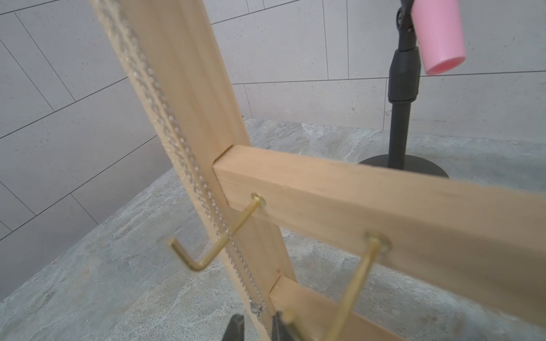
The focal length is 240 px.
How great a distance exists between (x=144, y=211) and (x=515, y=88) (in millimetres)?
562

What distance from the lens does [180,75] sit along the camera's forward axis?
7.6 cm

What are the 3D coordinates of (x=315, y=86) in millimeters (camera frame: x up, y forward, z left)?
(149, 483, -79)

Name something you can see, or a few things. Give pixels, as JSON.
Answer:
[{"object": "necklace", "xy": [160, 104]}]

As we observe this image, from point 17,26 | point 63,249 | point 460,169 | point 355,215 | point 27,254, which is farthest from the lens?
point 63,249

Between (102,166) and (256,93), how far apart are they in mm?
360

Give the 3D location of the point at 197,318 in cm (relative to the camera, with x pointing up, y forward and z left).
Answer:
(-14.6, 24.6, 8.1)

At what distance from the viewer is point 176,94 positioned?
76 millimetres

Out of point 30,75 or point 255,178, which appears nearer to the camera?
point 255,178

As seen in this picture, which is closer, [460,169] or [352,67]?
[460,169]

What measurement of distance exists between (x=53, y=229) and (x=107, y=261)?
184 millimetres

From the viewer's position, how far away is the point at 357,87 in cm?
43.9

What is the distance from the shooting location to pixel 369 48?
397 mm

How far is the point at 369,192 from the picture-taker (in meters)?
0.063

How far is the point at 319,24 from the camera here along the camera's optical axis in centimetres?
42.0

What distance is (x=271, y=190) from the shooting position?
7.9 centimetres

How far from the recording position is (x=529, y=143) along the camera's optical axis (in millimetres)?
329

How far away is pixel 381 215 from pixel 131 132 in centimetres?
56.8
